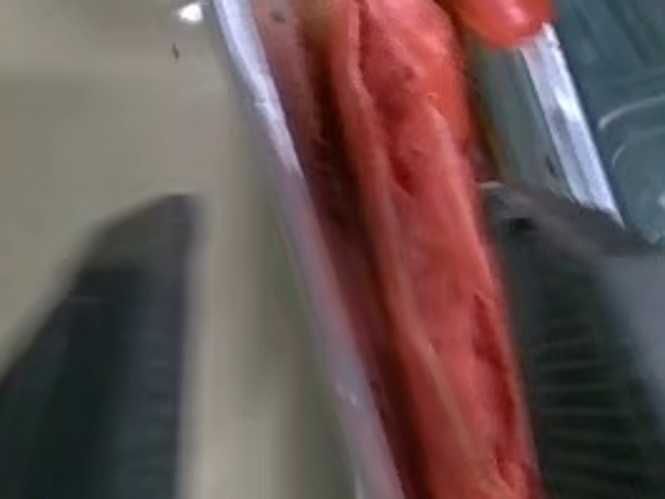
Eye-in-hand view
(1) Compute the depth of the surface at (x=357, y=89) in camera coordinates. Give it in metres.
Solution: Around 0.104 metres.
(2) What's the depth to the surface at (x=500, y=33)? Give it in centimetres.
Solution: Depth: 13.3 centimetres.
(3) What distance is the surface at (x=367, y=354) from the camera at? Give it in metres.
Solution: That's 0.100 metres.
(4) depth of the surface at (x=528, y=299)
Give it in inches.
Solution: 3.5 inches, roughly.
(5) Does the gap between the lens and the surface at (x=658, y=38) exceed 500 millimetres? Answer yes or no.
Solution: No.
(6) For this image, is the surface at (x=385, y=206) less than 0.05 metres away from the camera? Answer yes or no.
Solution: No.
